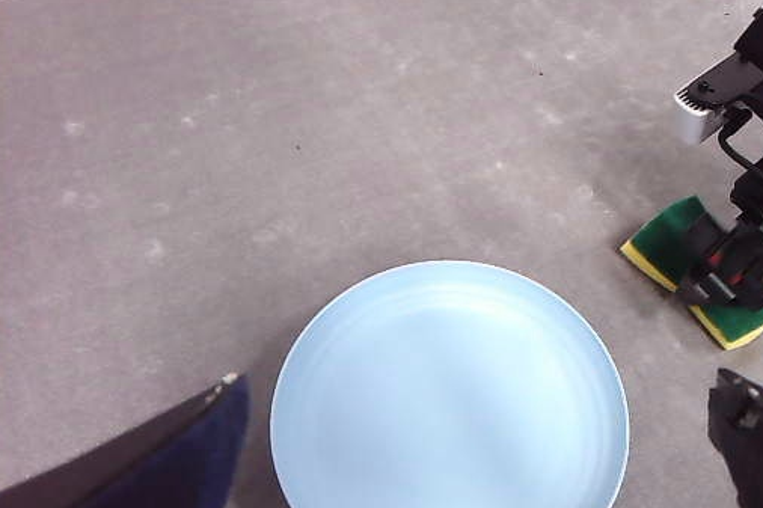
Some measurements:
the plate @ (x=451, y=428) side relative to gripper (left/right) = Left
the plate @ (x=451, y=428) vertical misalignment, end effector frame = Down 16 centimeters
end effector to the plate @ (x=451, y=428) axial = 22 centimeters
